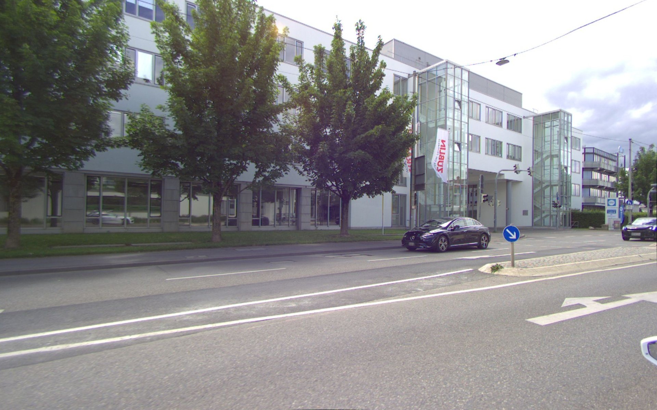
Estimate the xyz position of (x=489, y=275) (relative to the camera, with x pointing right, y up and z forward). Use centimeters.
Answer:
(382, -156, 810)

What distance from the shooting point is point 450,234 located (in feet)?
48.2

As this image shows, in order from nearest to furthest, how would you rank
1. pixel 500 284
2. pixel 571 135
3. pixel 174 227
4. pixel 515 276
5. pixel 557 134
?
pixel 500 284, pixel 515 276, pixel 174 227, pixel 557 134, pixel 571 135

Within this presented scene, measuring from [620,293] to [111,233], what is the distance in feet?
65.7

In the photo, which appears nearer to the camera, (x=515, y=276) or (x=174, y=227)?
(x=515, y=276)

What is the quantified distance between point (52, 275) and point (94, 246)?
519 centimetres

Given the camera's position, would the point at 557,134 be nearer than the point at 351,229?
No

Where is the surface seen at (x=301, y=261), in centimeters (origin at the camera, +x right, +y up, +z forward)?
(-99, -172, 1122)

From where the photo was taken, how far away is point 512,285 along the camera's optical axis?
707 cm

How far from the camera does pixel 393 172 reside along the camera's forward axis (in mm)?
19041

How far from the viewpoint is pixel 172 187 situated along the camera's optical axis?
20.8 m

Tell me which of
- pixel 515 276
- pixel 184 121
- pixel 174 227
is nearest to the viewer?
pixel 515 276

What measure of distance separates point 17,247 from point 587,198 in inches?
3408

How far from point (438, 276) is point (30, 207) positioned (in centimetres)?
2612

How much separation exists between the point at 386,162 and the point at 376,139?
2.07m

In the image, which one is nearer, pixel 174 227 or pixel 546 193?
pixel 174 227

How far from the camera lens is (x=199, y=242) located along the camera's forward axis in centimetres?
1566

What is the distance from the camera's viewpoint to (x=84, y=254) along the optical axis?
11594 mm

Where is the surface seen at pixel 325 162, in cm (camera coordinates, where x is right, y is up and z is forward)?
(-25, 218, 1698)

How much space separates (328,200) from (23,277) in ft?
81.9

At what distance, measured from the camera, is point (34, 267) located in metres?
9.24

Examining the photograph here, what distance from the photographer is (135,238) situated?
16.0 meters

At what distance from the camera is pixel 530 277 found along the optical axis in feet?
25.4
